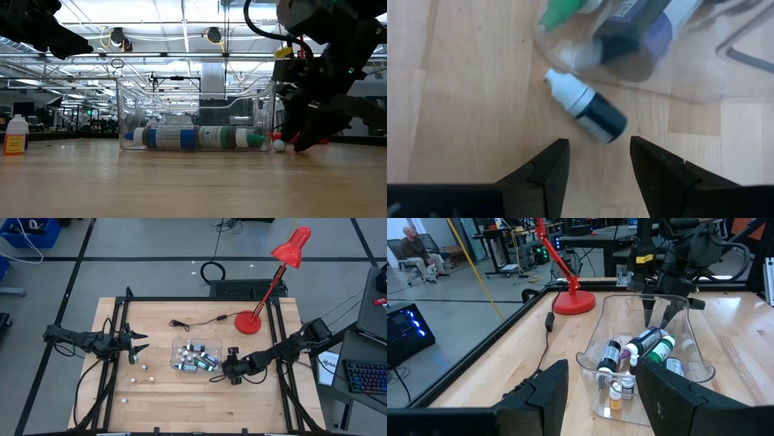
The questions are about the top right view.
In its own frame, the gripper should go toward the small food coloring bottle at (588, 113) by 0.7 centimeters to the left and 2.1 centimeters up.
